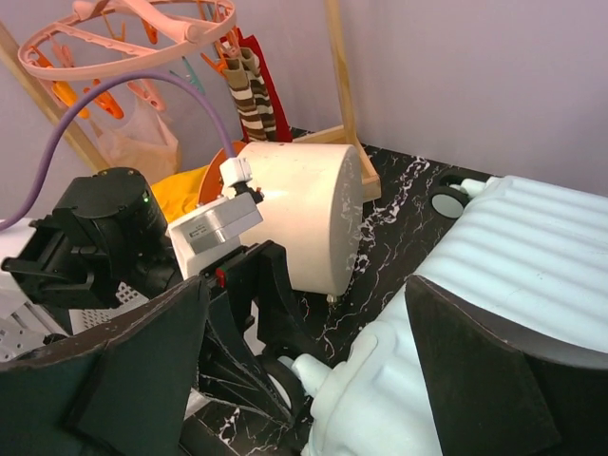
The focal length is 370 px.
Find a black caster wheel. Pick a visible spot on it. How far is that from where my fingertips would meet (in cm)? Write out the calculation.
Where the fingertips would meet: pixel (303, 280), depth ~ 14.9 cm
Black caster wheel: pixel (283, 379), depth ~ 28.1 cm
Forward = object depth - fingertip depth = 28.1 - 14.9 = 13.2 cm
Right of the fingertips ~ -1.7 cm
Down from the fingertips ~ 9.2 cm
Total distance = sqrt(forward**2 + right**2 + down**2) = sqrt(13.2**2 + (-1.7)**2 + 9.2**2) = 16.2 cm
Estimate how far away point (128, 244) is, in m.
0.28
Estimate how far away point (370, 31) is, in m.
0.72
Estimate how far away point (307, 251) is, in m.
0.51
